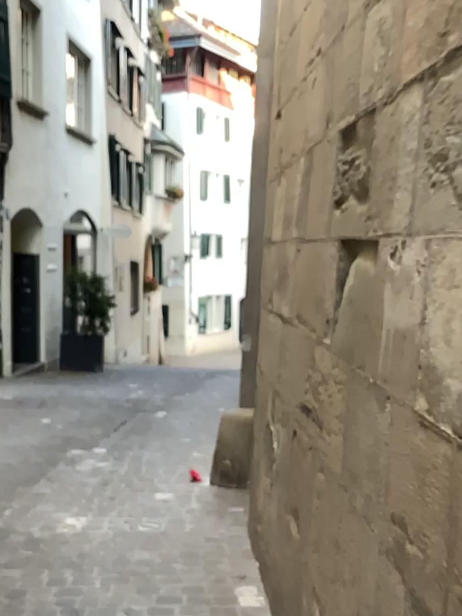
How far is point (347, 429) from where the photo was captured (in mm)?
2116

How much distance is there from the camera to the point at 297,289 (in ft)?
10.5

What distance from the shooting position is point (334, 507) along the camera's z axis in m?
2.17

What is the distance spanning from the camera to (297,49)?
11.5ft

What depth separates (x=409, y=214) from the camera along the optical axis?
66.4 inches

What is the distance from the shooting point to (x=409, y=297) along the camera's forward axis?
5.41 ft

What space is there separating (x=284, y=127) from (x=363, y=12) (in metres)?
1.45

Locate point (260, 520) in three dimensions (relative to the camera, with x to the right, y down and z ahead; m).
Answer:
(0.12, 0.87, 3.63)

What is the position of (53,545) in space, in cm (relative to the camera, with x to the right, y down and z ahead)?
(-80, 108, 399)

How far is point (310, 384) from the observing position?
2.74m

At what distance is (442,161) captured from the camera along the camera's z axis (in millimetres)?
1557

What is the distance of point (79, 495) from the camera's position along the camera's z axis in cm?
488

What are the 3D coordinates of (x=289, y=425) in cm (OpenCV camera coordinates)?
(21, 42, 315)
